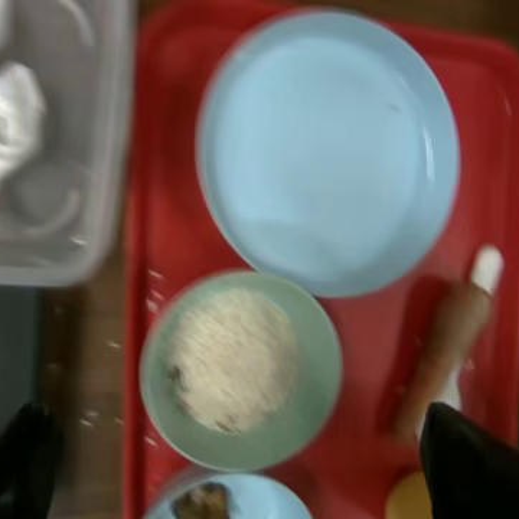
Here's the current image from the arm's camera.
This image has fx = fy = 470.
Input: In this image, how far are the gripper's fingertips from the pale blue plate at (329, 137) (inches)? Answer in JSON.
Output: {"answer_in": 10.4}
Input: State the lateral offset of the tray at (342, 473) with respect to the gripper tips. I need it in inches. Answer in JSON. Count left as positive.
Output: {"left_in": -3.0}
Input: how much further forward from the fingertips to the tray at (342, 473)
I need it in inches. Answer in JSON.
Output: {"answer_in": 6.7}
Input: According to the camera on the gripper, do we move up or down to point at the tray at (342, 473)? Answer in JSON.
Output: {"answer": "down"}
